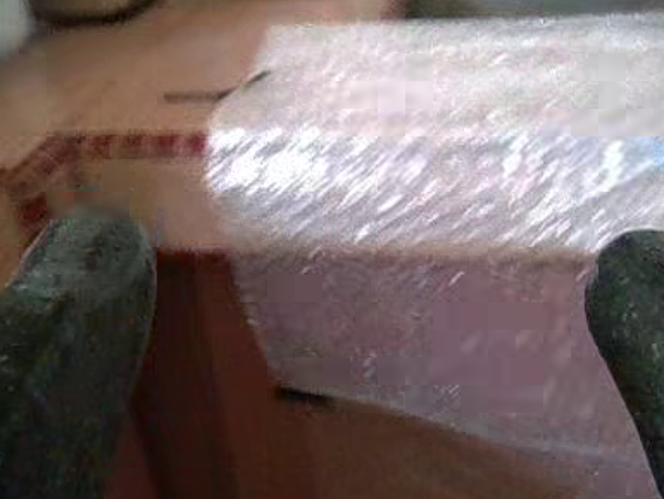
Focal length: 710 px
Seen from the camera, the surface at [552, 325] lies at a depth of 409mm.
The scene depth at the surface at [225, 78] is 478mm.
The estimated depth of the surface at [69, 101] from the camera is 467mm.
The distance separating the surface at [495, 370] and the surface at [552, 325] is roughly 59mm.
Between the surface at [495, 370] and the surface at [252, 216], the more distant from the lens is the surface at [495, 370].
The segment joining the surface at [252, 216] and the surface at [69, 101] has a length of 181mm.
From the viewpoint of this photo, the surface at [11, 175] is 379mm away.
The picture puts the surface at [273, 292] at a depth of 429mm.
